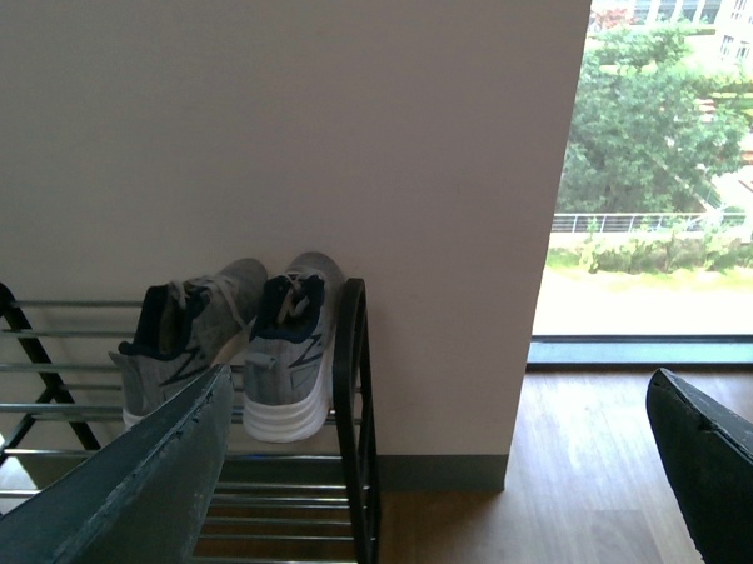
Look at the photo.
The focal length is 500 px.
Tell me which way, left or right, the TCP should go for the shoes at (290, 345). It's left for the shoes at (290, 345).
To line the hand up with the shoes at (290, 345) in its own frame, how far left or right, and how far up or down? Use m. Move the gripper 0.107 meters left and 0.211 meters down.
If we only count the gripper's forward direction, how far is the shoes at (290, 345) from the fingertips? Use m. 0.274 meters from the fingertips.
